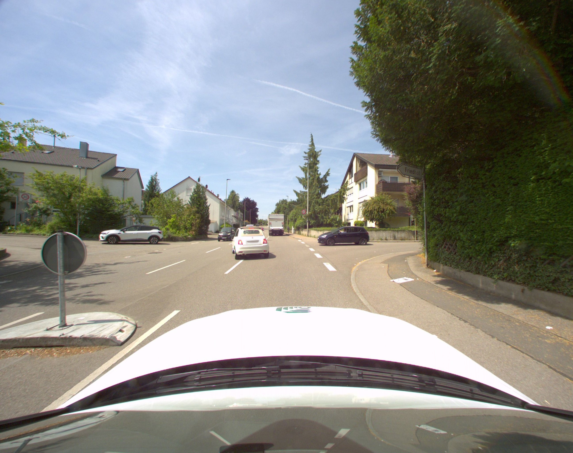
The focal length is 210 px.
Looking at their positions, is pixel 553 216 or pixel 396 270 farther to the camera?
pixel 396 270

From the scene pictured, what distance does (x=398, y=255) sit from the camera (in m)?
10.0

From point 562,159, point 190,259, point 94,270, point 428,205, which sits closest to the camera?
point 562,159

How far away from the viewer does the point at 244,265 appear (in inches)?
337

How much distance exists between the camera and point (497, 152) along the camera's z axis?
3.94m

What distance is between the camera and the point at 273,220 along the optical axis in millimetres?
35418

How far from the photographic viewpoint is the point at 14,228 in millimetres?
19032

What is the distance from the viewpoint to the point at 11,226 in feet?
61.7

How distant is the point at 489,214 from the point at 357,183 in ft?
91.4

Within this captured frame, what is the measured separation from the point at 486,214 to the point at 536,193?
0.97 m

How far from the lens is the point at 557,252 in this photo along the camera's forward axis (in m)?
3.04

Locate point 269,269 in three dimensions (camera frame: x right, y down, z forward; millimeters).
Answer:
(-764, 1548, 7654)

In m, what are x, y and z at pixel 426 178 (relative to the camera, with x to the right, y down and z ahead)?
(4.29, -1.45, 6.78)

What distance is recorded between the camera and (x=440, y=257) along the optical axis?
591 centimetres

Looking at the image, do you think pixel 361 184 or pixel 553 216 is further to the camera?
pixel 361 184

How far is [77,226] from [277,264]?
21.3 meters

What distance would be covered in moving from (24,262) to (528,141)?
16.1 m

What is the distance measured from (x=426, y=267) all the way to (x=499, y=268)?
8.97 feet

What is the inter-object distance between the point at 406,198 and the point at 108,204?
23.9 m

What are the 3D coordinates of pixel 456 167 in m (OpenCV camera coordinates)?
(4.11, -1.40, 5.31)

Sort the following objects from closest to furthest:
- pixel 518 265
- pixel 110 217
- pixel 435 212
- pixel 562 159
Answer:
1. pixel 562 159
2. pixel 518 265
3. pixel 435 212
4. pixel 110 217

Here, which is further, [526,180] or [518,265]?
[518,265]

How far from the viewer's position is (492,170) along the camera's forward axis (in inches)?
156
